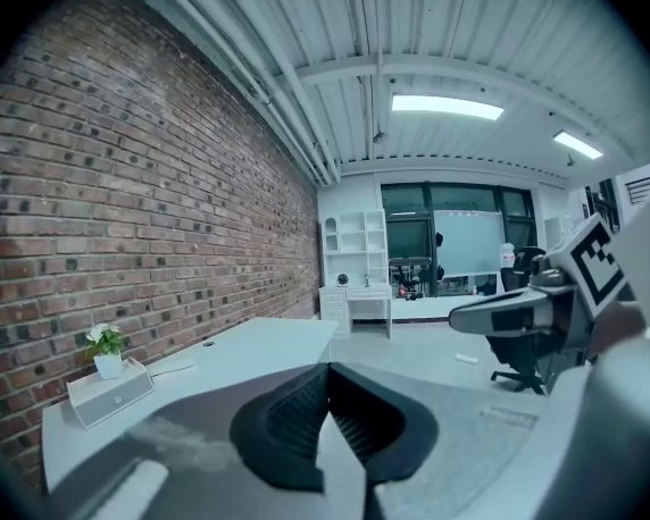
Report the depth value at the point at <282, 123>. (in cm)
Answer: Around 140.8 cm
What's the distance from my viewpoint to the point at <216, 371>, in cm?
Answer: Around 45.0 cm
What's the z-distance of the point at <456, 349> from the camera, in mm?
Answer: Around 1568 mm
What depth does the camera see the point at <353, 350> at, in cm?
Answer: Around 193.4 cm
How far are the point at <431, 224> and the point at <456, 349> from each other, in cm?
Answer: Around 210.6 cm
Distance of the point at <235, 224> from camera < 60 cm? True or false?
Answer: False
